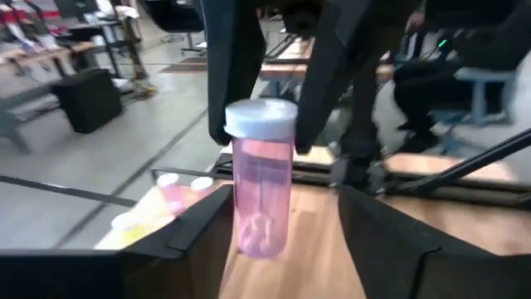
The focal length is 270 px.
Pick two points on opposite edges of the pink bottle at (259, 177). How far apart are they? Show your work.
Physical span ≈ 2.3 cm
Opposite edges: (234, 177), (290, 179)
Span in pixels = sqrt((290 - 234)^2 + (179 - 177)^2) = 56 px
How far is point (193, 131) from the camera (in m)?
2.892
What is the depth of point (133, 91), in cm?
398.0
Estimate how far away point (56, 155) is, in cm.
265.8
